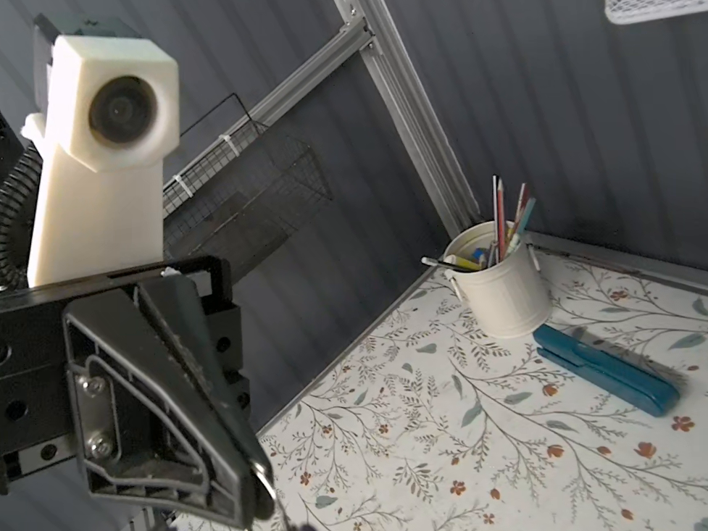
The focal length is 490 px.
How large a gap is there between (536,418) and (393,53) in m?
0.53

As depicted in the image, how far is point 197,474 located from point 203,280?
0.09m

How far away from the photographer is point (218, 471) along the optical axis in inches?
4.51

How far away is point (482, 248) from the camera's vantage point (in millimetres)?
728

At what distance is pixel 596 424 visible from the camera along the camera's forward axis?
58.1 cm

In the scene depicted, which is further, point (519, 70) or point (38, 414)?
point (519, 70)

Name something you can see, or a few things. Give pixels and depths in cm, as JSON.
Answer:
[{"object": "teal case", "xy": [604, 368], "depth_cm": 58.5}]

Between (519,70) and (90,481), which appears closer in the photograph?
(90,481)

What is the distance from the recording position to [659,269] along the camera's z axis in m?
0.70

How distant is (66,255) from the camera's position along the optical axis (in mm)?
150

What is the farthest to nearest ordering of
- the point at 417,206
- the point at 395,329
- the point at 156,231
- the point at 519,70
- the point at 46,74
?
1. the point at 417,206
2. the point at 395,329
3. the point at 519,70
4. the point at 156,231
5. the point at 46,74

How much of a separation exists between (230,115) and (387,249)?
1.200 feet

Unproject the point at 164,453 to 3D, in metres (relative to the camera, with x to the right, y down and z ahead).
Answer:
(-0.064, 0.060, 0.154)

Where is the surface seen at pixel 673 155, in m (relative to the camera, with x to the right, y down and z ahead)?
(0.323, -0.109, 0.617)

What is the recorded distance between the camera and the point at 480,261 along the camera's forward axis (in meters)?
0.72

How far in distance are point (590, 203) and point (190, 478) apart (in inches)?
28.63

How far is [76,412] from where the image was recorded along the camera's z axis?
143 millimetres

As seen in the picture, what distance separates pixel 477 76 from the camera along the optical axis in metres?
0.73
